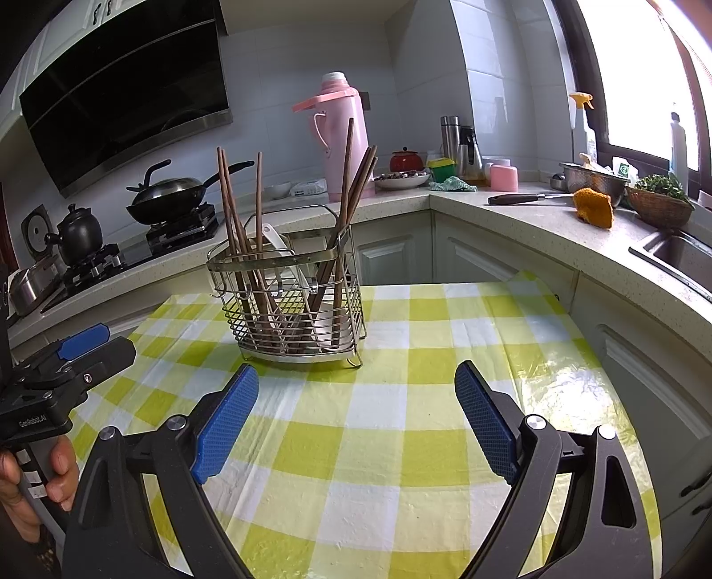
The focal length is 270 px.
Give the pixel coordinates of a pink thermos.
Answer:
(343, 134)

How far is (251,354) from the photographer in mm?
319

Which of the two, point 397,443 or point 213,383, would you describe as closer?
point 397,443

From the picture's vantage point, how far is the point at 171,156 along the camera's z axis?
2.856 feet

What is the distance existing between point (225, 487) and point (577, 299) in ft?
1.763

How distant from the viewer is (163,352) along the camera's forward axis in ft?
1.241

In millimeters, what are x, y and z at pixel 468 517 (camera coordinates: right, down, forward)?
(85, 170, 144)

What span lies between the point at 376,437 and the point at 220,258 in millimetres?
254

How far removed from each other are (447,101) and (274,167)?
750mm

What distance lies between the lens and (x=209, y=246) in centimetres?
55.3

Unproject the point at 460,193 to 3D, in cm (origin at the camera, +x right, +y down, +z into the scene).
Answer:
(26.3, -25.7, 63.8)

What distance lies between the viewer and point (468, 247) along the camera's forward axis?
2.048 ft

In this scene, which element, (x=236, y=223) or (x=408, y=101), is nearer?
(x=236, y=223)

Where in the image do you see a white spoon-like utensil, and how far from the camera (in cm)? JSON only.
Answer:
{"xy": [273, 237], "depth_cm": 31.1}

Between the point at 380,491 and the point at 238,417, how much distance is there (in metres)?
0.162

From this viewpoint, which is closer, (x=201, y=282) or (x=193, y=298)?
(x=193, y=298)

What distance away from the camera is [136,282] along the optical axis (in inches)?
20.39

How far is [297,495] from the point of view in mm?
182

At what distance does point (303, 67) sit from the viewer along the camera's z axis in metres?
0.874
